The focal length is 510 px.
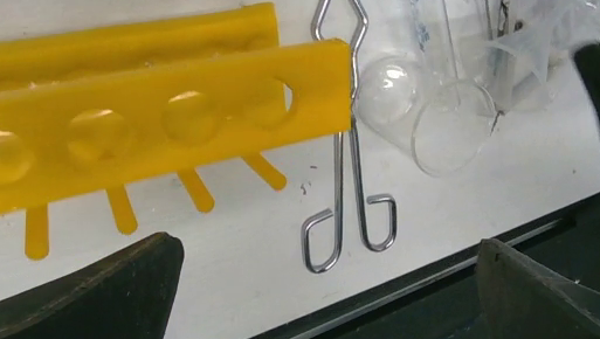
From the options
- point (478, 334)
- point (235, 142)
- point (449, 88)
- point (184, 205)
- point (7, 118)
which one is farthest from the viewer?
point (478, 334)

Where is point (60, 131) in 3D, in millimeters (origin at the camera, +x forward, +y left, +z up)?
(175, 79, 12)

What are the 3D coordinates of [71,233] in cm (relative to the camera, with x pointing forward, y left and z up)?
(28.5, 12.4, -3.5)

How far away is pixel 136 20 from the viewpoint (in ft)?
0.841

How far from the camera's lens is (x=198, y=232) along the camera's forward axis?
316 mm

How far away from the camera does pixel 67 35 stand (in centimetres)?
24.5

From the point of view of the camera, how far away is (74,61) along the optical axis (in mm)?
245

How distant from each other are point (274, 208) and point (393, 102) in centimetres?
10.6

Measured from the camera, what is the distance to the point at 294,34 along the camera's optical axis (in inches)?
11.47

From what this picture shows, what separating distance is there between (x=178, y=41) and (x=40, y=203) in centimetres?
11.3

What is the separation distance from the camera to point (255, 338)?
37.7 cm

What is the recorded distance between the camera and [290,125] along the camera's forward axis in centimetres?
20.8

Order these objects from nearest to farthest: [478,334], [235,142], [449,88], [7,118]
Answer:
[7,118]
[235,142]
[449,88]
[478,334]

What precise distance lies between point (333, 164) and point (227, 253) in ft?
0.297

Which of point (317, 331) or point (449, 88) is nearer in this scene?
point (449, 88)

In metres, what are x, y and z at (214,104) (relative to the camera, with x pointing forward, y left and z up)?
(0.193, 0.031, 0.024)

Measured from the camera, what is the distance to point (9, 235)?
0.272 meters

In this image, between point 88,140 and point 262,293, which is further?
point 262,293

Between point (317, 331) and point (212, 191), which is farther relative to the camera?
point (317, 331)

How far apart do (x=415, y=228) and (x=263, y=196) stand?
138mm

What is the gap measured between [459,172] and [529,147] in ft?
0.246

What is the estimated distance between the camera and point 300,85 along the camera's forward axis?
20.3 cm

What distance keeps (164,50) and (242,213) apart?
11.2cm
